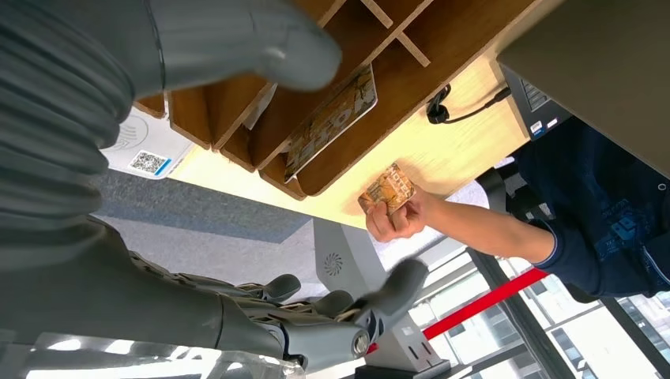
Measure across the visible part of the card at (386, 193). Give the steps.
Actual size ~ 4.8 cm
Opposite edges: (374, 182), (400, 207)
Size in the image = sqrt((400 - 374)**2 + (207 - 182)**2) = 36 px
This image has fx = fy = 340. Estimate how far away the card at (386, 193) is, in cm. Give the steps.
Distance = focal length * actual size / size in the image = 340 * 4.8 / 36 = 45.3 cm
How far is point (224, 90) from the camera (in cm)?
17.7
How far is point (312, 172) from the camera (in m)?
0.19
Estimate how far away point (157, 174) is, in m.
0.28
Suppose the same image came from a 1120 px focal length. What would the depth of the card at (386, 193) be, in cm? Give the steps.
Distance = focal length * actual size / size in the image = 1120 * 4.8 / 36 = 149.3 cm
